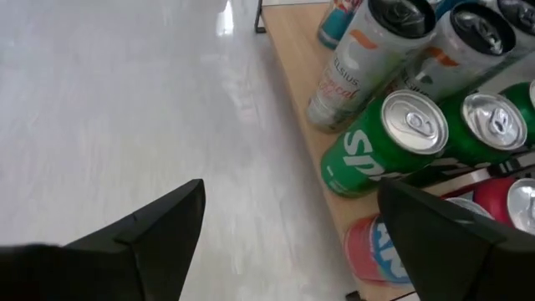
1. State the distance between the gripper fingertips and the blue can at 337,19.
about 30.5 cm
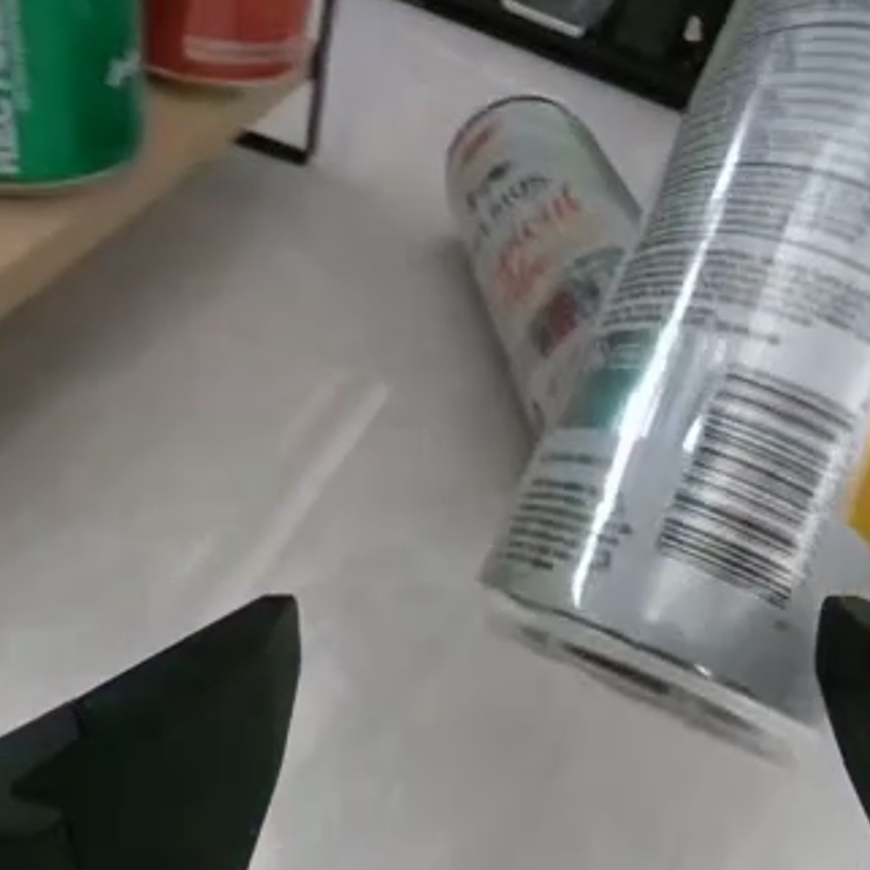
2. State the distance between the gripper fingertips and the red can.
about 21.7 cm
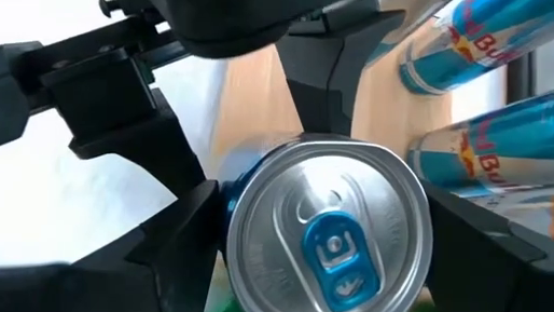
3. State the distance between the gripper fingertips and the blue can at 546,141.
about 13.5 cm
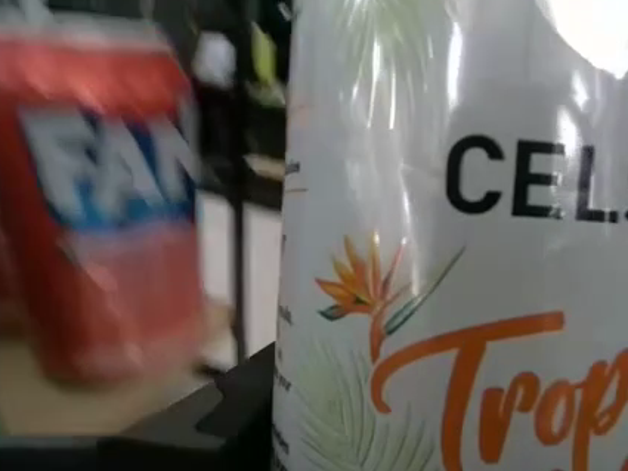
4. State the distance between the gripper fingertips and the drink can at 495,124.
about 6.6 cm
